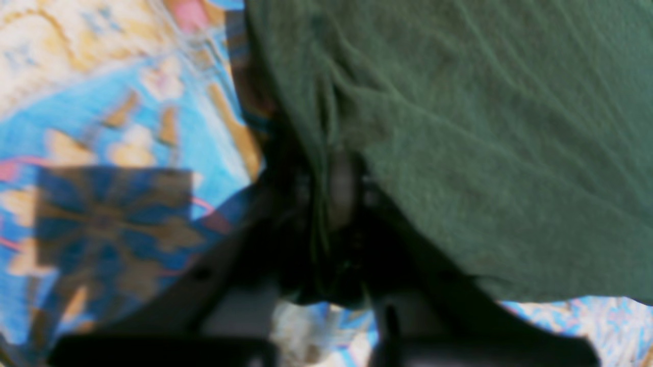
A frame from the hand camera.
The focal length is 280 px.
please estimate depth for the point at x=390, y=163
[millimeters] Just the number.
123
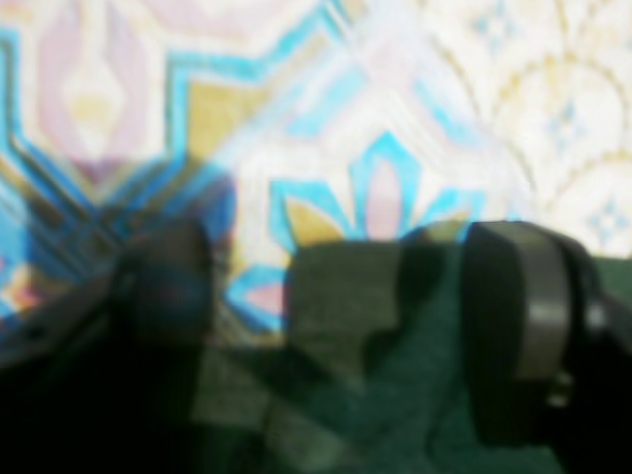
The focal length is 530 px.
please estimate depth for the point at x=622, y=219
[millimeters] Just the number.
131
